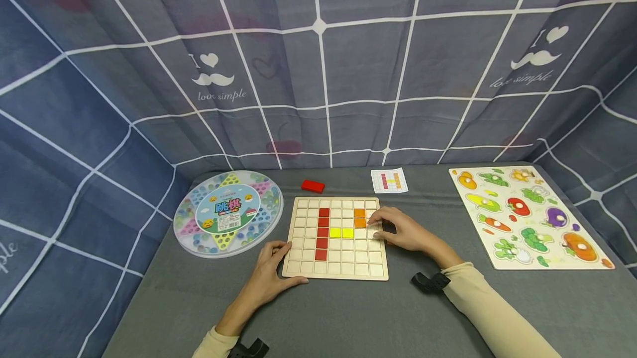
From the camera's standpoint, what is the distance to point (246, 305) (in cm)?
40.5

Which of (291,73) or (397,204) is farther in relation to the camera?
(397,204)

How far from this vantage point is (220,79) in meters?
0.474

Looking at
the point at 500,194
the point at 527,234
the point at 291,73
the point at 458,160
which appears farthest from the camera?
the point at 458,160

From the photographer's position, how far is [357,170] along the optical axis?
2.224 feet

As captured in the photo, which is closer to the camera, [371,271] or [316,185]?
[371,271]

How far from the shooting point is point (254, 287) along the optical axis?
16.86 inches

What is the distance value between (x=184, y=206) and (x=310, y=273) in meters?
0.402

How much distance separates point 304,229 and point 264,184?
19.1 centimetres

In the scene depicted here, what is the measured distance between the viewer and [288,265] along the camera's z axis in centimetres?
50.4

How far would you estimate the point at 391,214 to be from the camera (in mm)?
494

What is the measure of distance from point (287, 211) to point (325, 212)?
0.322 ft

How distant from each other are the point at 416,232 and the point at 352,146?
299 mm

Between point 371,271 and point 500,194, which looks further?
point 500,194

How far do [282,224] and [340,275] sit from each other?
0.191 metres

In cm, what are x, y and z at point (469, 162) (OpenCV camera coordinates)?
(43.2, -5.2, 66.8)

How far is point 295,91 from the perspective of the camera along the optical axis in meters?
0.478

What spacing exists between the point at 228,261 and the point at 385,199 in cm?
41.3

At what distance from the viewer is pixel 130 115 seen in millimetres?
539

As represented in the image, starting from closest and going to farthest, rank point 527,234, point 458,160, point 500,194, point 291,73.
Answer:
point 291,73, point 527,234, point 500,194, point 458,160

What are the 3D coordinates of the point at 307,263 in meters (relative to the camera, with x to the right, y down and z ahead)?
(-0.029, 0.205, 0.503)

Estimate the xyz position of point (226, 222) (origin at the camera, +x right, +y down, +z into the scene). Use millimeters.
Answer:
(-237, 121, 575)

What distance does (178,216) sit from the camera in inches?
23.79
